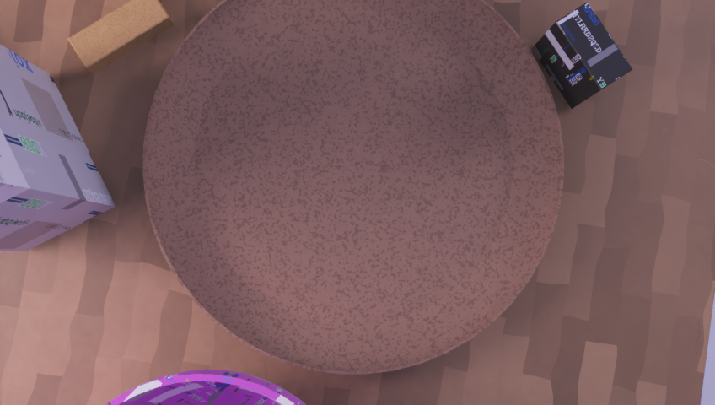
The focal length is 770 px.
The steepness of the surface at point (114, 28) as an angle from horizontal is 0 deg.
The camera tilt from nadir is 4 deg.
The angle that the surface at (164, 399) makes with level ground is 61 deg.
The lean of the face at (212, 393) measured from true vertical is 36 deg.
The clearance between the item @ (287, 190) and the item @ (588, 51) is 0.9 centimeters.
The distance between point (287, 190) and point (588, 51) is 21.3 centimeters.
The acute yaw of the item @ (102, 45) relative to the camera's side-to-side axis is 33 deg.
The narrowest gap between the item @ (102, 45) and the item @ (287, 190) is 2.1 centimeters.
